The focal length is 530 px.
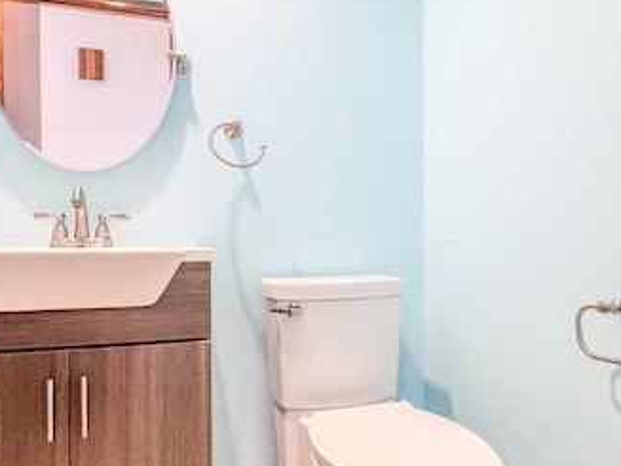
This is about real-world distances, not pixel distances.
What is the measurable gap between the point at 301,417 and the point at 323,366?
14 centimetres

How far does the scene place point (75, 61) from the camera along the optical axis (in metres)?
1.40

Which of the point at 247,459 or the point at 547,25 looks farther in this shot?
the point at 247,459

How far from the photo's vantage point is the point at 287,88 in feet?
5.19

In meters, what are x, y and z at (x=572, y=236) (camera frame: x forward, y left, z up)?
(1.19, -0.59, -0.01)

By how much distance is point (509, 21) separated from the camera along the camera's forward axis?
1391 millimetres

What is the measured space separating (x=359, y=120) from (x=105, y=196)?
790 millimetres

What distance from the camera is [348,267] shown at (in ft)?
5.39

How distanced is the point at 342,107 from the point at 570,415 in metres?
1.04

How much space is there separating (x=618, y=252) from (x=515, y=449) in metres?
0.58

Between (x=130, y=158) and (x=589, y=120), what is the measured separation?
1125 millimetres

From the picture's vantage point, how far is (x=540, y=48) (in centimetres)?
129

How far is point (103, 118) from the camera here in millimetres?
1413

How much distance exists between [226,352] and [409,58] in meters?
1.09

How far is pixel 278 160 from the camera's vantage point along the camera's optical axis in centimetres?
157

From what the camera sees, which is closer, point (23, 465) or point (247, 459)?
point (23, 465)

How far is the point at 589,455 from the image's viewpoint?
3.72 ft

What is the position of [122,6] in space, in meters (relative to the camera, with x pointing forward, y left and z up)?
(1.43, 0.51, 0.61)

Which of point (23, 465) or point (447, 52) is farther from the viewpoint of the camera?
point (447, 52)

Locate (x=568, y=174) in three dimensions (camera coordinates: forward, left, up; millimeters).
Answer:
(1207, -588, 134)

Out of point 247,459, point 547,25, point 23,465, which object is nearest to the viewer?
point 23,465

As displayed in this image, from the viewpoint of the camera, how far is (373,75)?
168cm

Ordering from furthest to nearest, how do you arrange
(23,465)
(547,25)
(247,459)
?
(247,459) → (547,25) → (23,465)
